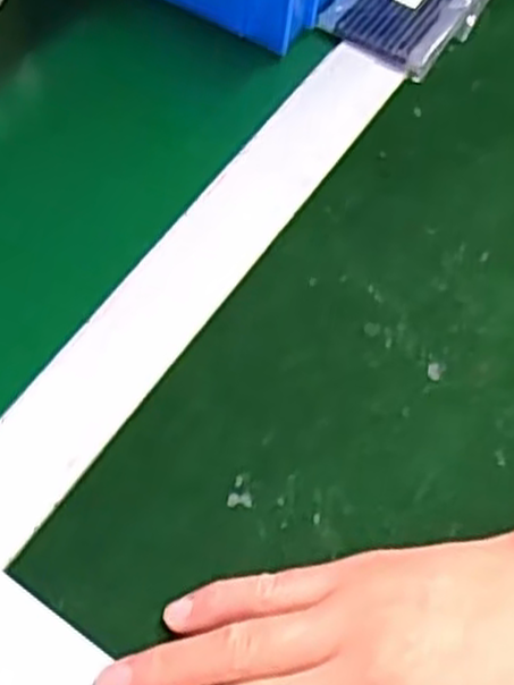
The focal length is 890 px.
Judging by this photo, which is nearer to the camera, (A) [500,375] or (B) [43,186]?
(A) [500,375]

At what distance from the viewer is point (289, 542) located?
0.341 m

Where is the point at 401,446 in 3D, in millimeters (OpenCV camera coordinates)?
(57, 40, 362)

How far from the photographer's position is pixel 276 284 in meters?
0.391

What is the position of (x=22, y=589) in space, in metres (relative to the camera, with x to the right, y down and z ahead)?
(-0.085, 0.088, 0.327)

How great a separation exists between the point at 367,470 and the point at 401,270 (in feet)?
0.306

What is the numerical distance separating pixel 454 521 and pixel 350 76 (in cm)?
23.2

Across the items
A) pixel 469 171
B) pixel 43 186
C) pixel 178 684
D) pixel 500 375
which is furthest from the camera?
pixel 43 186

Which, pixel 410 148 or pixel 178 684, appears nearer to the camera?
pixel 178 684

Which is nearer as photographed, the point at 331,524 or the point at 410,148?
the point at 331,524

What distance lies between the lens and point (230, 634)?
300 mm

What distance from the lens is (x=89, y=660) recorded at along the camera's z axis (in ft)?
1.042

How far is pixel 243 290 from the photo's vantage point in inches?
15.32

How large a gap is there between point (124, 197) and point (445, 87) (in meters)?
0.181

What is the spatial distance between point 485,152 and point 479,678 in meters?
0.247

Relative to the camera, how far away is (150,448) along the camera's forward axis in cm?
35.3

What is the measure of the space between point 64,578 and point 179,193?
0.770 ft

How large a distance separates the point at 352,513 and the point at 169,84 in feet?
0.806

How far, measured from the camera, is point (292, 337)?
1.251 ft

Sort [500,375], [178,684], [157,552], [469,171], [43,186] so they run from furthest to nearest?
[43,186], [469,171], [500,375], [157,552], [178,684]

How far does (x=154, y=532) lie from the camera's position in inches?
13.36

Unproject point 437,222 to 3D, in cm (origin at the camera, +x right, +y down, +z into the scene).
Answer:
(8.2, -5.5, 41.0)

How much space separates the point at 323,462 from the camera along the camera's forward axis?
0.358m
